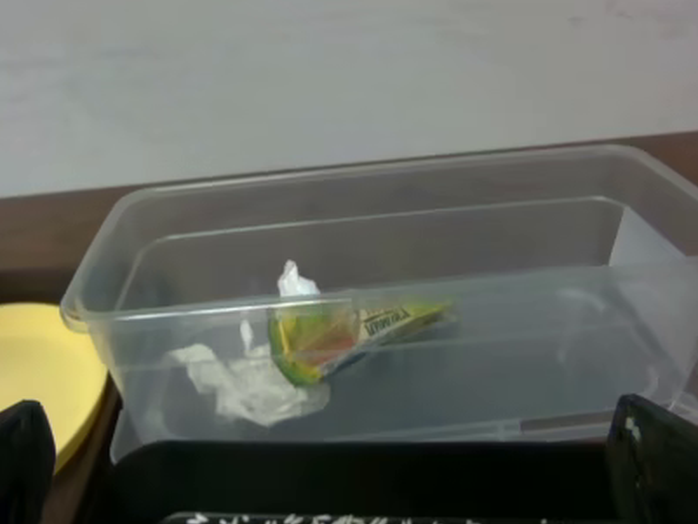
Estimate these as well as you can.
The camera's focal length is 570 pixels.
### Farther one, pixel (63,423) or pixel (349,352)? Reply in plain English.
As for pixel (63,423) and pixel (349,352), the farther away is pixel (63,423).

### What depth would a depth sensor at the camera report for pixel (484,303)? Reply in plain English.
The z-distance from the camera to pixel (484,303) is 26.2 cm.

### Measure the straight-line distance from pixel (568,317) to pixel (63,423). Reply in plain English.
Pixel (63,423) lies at a distance from pixel (568,317) of about 27.9 cm.

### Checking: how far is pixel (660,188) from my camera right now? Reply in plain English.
The range from the camera to pixel (660,188) is 32.5 cm.

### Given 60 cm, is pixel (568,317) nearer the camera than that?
yep

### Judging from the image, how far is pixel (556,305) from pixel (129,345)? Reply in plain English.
The estimated distance from pixel (129,345) to pixel (556,305) is 19.7 cm.

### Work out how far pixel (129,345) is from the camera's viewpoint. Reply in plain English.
The camera sees pixel (129,345) at a depth of 25.5 cm.

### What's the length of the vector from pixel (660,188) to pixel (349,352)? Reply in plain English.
The 3D distance between pixel (660,188) and pixel (349,352) comes to 20.3 cm.

